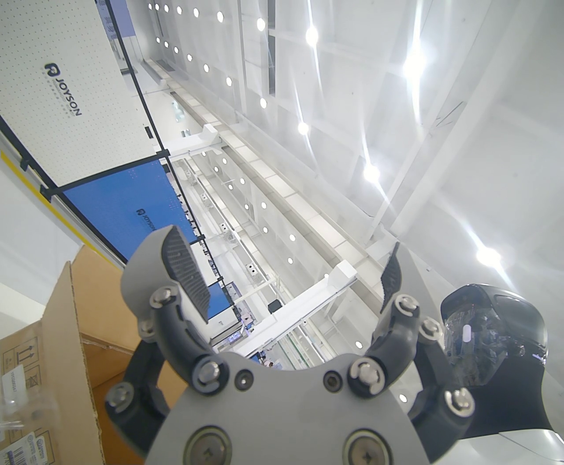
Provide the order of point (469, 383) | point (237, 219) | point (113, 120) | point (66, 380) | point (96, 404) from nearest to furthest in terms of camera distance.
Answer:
point (66, 380) → point (469, 383) → point (96, 404) → point (113, 120) → point (237, 219)

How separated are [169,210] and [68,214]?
3.058 feet

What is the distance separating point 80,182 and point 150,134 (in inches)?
30.62

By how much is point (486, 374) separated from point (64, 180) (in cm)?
283.0

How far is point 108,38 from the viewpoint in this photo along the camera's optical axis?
53.94 inches

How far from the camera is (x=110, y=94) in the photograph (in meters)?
1.581

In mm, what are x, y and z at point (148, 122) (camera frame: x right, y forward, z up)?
(-1298, 1890, 1027)

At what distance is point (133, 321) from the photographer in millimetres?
436

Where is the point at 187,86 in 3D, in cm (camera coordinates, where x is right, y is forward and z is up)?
(-427.6, 865.8, 623.9)

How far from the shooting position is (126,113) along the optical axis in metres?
1.724

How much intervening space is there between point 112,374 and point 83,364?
395mm

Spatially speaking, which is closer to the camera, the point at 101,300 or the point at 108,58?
the point at 101,300

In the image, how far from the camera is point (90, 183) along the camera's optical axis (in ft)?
6.217

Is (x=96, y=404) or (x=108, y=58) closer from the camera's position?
(x=96, y=404)

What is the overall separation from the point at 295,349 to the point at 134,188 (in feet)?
22.431

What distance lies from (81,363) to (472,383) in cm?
55.2

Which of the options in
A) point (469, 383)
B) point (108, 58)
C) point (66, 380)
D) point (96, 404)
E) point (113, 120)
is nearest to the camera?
point (66, 380)

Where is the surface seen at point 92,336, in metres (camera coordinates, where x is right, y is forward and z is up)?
(-0.322, 0.326, -0.172)

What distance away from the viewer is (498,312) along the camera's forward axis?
1.185 ft

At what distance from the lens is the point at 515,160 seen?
8.260 feet

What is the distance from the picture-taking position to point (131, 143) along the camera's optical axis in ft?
6.184

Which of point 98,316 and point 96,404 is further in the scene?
point 96,404

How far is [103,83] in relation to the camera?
1.512 metres
